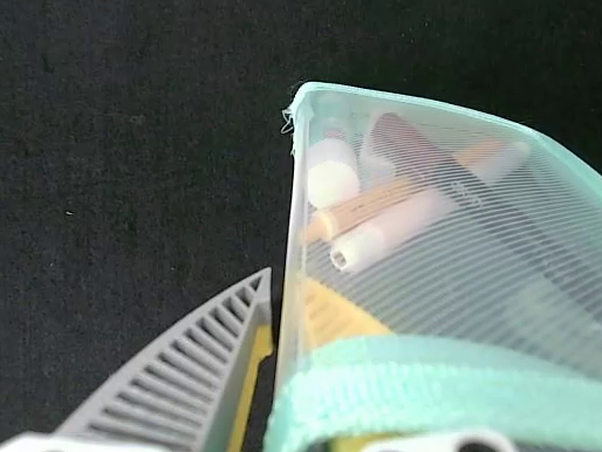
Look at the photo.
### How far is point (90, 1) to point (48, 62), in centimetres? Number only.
3.1

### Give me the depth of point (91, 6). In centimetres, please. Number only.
21.3

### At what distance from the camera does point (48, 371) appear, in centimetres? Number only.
26.6

